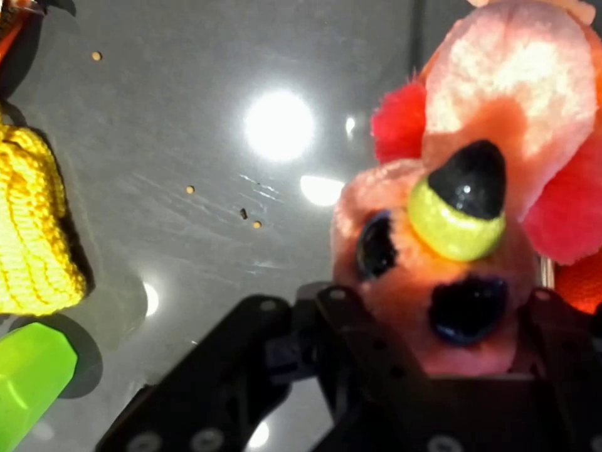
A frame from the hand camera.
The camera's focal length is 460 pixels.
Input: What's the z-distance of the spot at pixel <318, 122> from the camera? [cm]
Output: It's about 32.2 cm away.
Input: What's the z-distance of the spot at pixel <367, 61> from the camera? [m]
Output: 0.304 m.
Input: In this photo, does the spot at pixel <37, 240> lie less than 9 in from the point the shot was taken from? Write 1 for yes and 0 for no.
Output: 0
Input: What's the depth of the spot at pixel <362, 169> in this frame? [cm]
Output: It's roughly 32.6 cm from the lens.
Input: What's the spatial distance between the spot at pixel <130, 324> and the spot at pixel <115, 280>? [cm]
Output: Close to 4.1 cm.
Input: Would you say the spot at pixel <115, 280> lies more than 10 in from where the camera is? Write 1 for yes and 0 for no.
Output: 1
